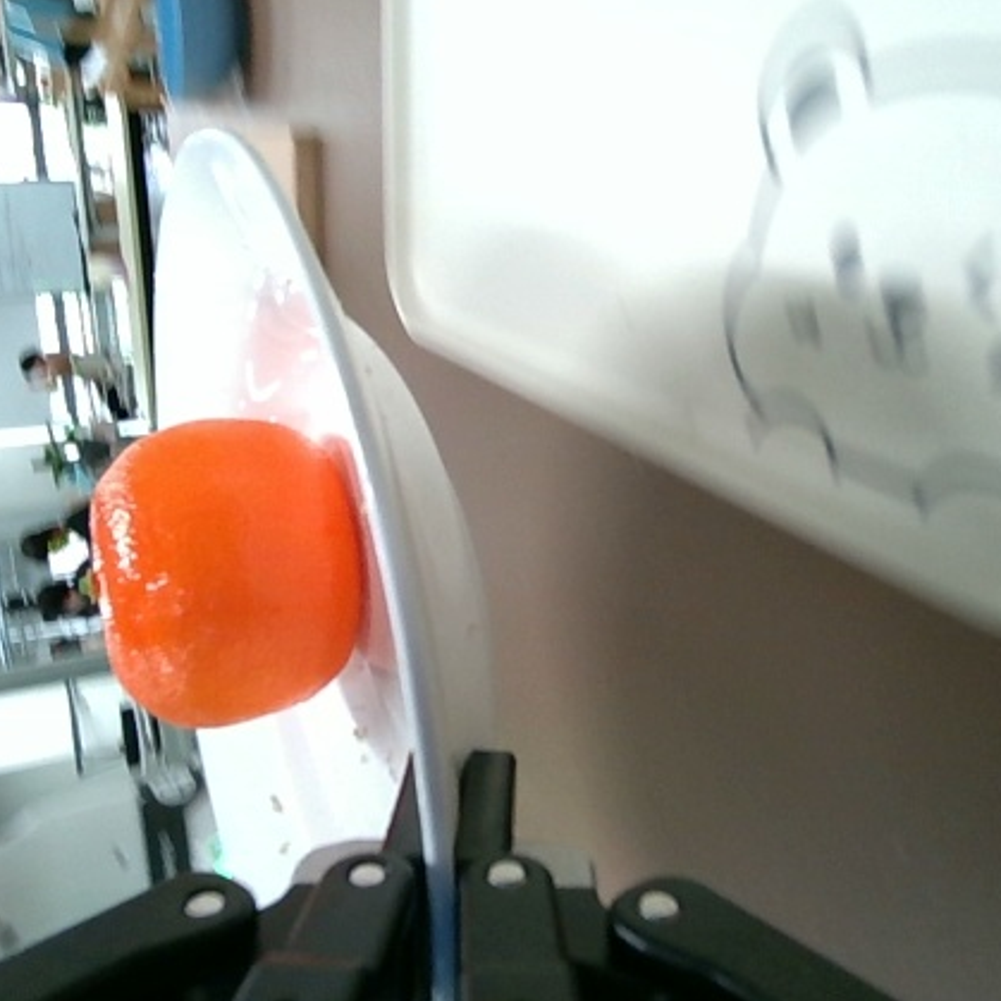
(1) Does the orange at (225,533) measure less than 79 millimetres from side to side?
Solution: yes
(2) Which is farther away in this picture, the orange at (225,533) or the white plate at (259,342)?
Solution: the white plate
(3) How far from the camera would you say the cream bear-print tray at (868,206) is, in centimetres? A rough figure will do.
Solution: approximately 19 centimetres
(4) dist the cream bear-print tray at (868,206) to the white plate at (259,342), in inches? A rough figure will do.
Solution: approximately 6 inches
